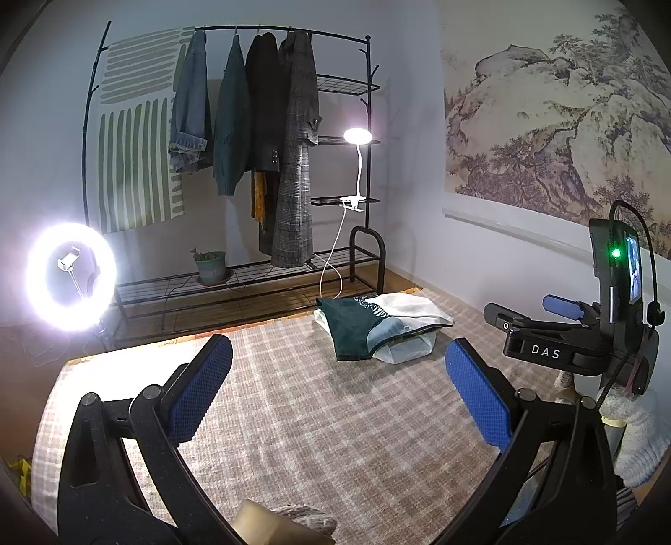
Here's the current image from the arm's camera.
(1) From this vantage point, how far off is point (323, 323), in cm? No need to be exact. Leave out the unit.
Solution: 63
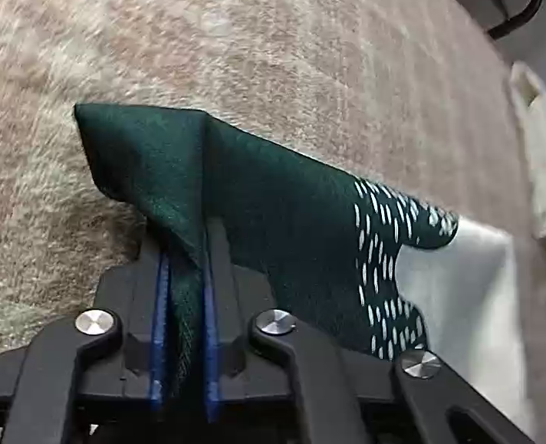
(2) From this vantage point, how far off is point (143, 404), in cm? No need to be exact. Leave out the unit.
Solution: 7
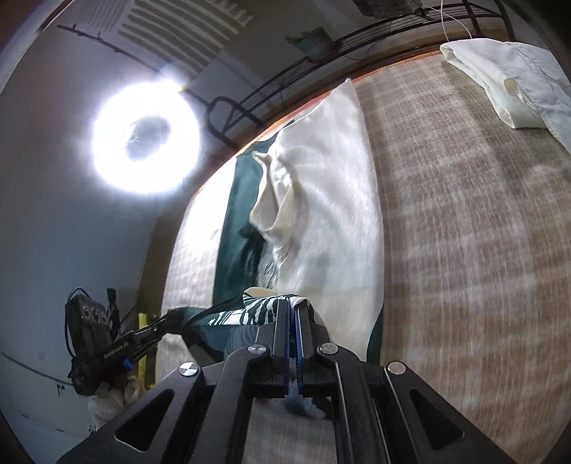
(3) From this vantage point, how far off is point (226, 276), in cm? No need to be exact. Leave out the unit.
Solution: 32
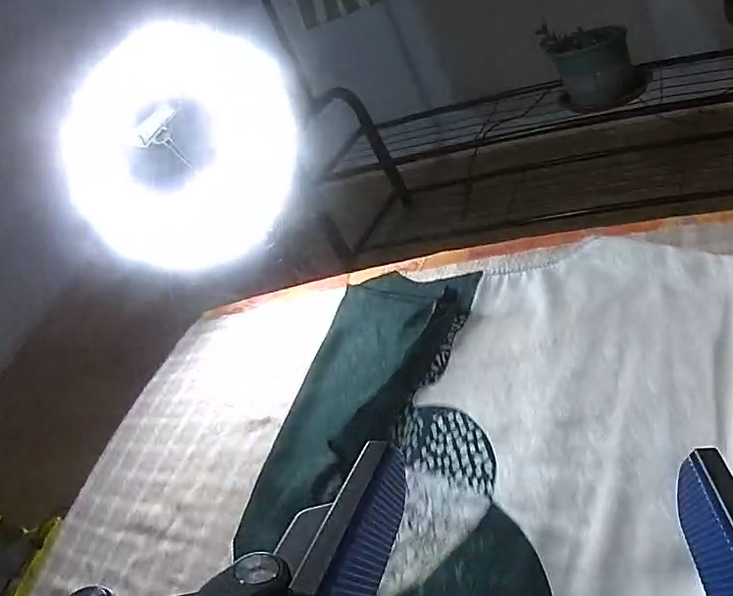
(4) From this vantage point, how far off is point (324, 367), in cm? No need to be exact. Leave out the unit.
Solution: 57
